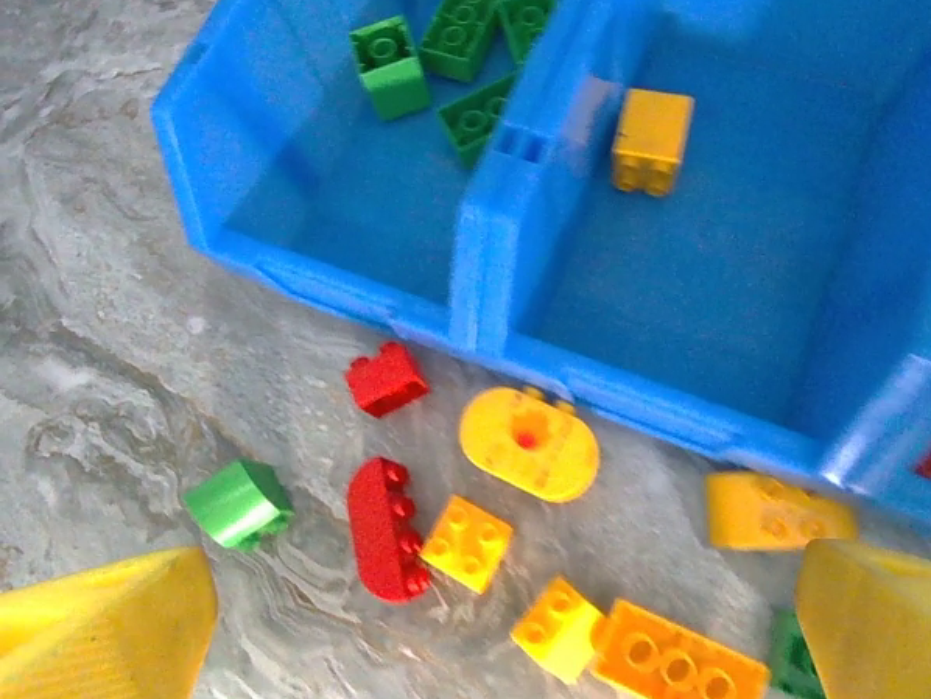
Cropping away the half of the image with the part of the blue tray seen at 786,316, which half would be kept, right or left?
left
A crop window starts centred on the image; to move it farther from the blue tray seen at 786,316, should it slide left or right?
left
